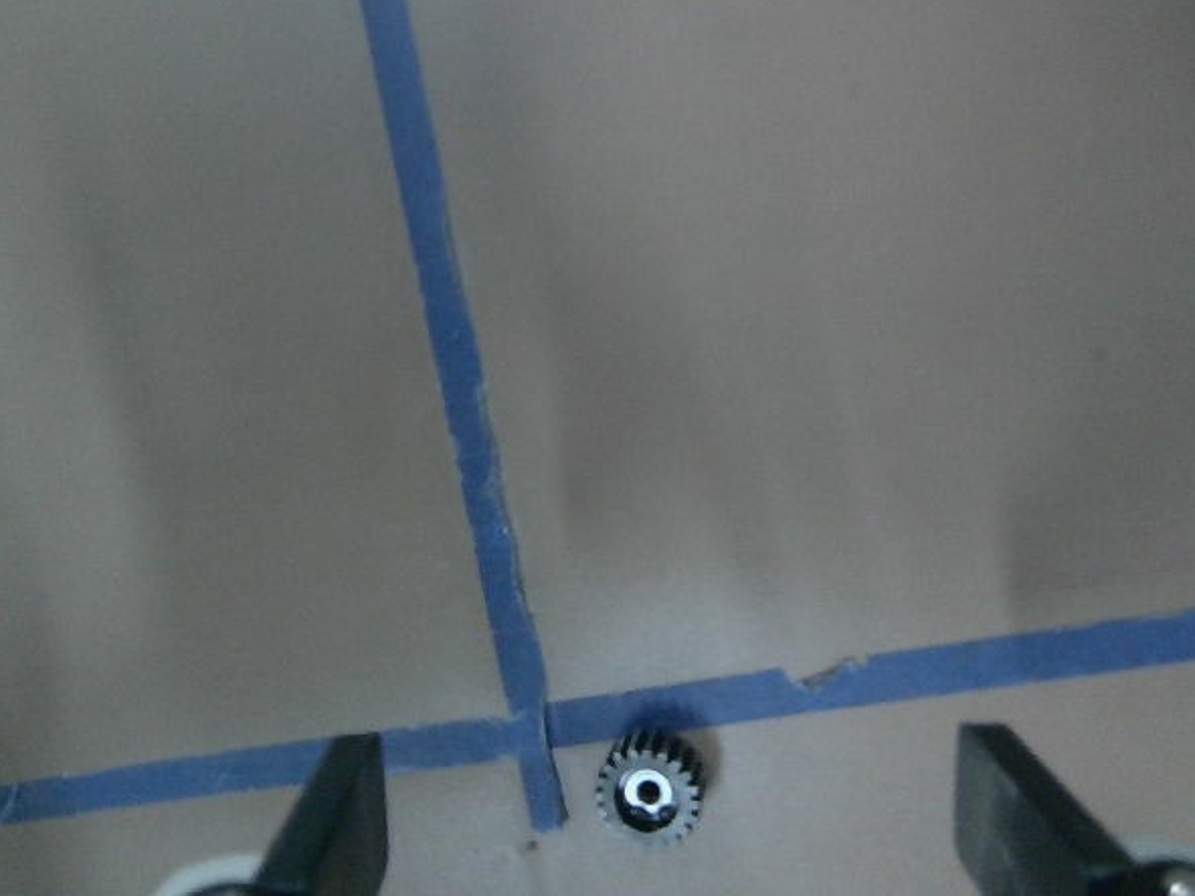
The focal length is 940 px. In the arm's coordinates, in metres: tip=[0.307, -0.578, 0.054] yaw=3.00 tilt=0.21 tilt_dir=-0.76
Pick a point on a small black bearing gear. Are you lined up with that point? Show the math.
Small black bearing gear: pixel (652, 775)
Where the gripper would land: (689, 661)
Offset right in the image ≈ -0.009 m
Offset up in the image ≈ -0.028 m
Image right, in the arm's axes = (cos(yaw), sin(yaw)) = (cos(3.00), sin(3.00)) = (-0.990, 0.141)
Image up, in the arm's axes = (-sin(yaw), cos(yaw)) = (-0.141, -0.990)
Move = offset right × image right + offset up × image up = -0.009 × (-0.990, 0.141) + (-0.028) × (-0.141, -0.990) = (0.013, 0.026) m
Target = tip + move = (0.307, -0.578) + (0.013, 0.026) = (0.320, -0.552) m
Length of the move = √(0.013² + 0.026²) = 0.029 m
Lined up (within 0.02 m)? 0.029 ≥ 0.02, so no
